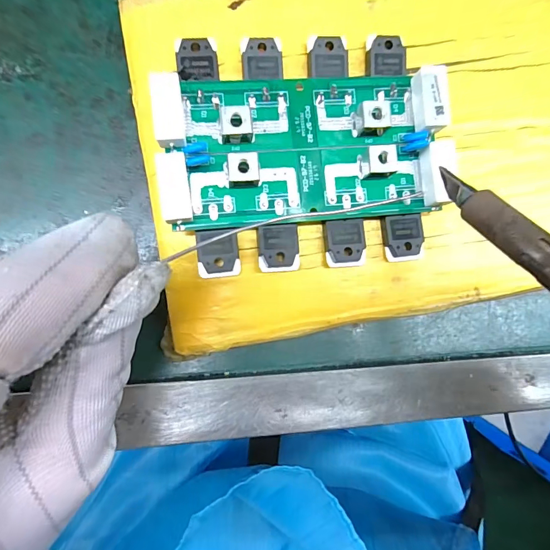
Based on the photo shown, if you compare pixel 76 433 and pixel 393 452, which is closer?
pixel 76 433

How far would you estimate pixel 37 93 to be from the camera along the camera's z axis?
0.505 ft

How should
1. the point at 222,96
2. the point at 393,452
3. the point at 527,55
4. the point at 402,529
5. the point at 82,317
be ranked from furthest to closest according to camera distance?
the point at 393,452 > the point at 402,529 > the point at 527,55 > the point at 222,96 > the point at 82,317

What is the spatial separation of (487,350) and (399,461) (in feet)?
0.597

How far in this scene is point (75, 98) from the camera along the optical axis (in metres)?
0.155

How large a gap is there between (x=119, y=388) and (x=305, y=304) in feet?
0.246

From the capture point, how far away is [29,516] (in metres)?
0.089

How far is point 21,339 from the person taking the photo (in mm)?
73

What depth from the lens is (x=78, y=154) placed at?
0.155 m

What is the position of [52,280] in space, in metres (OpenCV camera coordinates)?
(-0.047, 0.001, 0.082)

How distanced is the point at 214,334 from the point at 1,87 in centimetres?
12.8

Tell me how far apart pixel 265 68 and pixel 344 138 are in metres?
0.040

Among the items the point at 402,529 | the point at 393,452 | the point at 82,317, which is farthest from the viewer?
the point at 393,452

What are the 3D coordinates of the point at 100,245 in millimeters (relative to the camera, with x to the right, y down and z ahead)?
(-43, -7, 95)

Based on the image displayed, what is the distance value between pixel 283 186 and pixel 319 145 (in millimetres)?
21

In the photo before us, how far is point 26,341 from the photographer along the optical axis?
74 millimetres

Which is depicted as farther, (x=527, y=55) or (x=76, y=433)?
(x=527, y=55)

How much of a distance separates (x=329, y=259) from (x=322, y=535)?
0.389 feet

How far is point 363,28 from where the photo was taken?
15.8cm

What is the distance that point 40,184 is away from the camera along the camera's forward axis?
153mm

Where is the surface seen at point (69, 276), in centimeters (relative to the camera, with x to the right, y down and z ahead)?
(-4.5, 0.0, 8.5)

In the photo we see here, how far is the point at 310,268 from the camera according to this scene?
0.151 meters

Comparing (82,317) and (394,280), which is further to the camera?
(394,280)
